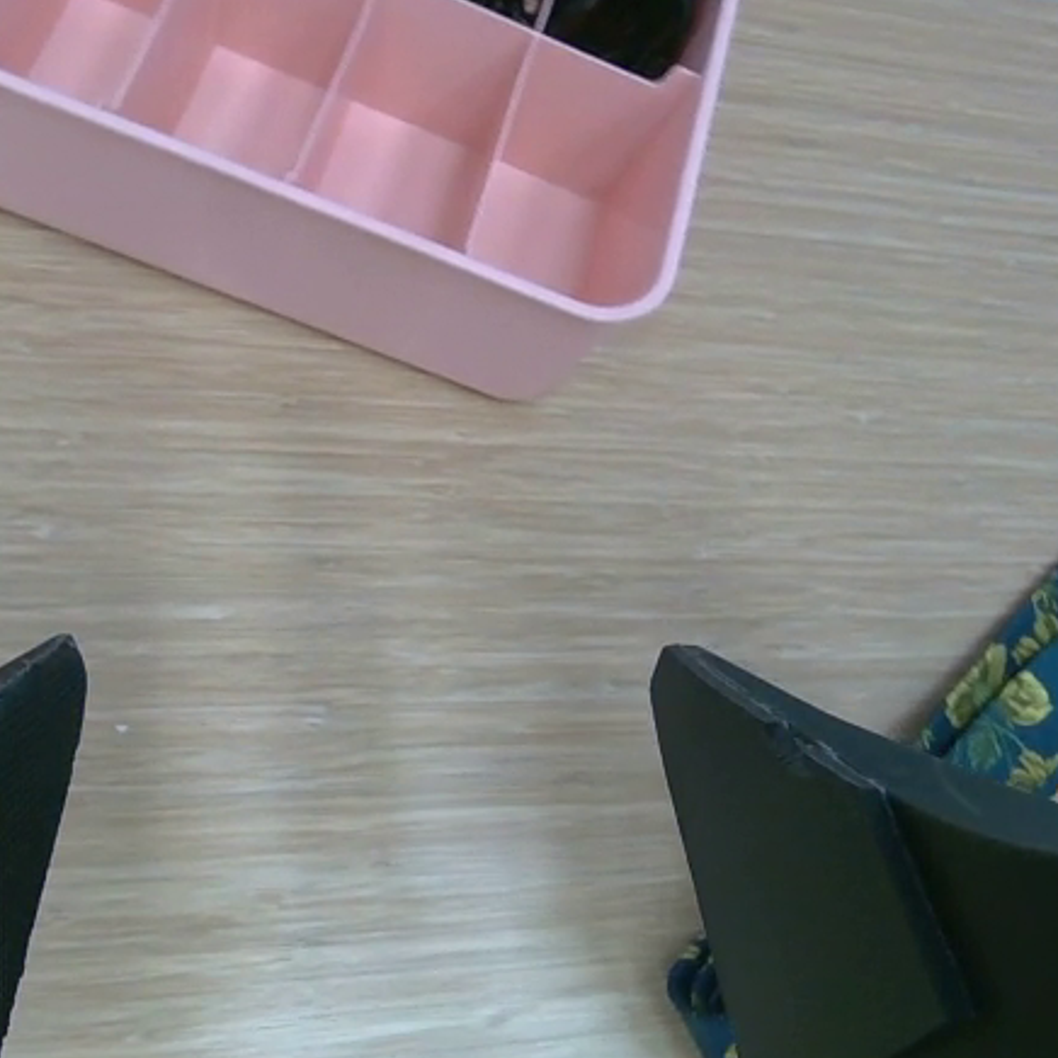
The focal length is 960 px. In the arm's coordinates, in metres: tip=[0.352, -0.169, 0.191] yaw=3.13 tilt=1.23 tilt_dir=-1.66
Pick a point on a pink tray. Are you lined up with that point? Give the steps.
Pink tray: pixel (355, 151)
Spot straight below the gripper: (264, 791)
Offset right in the picture: about 0.022 m
Offset up in the picture: about 0.249 m
Picture right, in the arm's axes = (cos(yaw), sin(yaw)) = (cos(3.13), sin(3.13)) = (-1.000, 0.012)
Picture up, in the arm's axes = (-sin(yaw), cos(yaw)) = (-0.012, -1.000)
Move = offset right * picture right + offset up * picture up = 0.022 * (-1.000, 0.012) + 0.249 * (-0.012, -1.000) = (-0.025, -0.249) m
New position = tip + move = (0.352, -0.169) + (-0.025, -0.249) = (0.327, -0.418) m
Length of the move = sqrt((-0.025)^2 + (-0.249)^2) = 0.250 m
Lined up (within 0.02 m)? 0.250 >= 0.02, so no
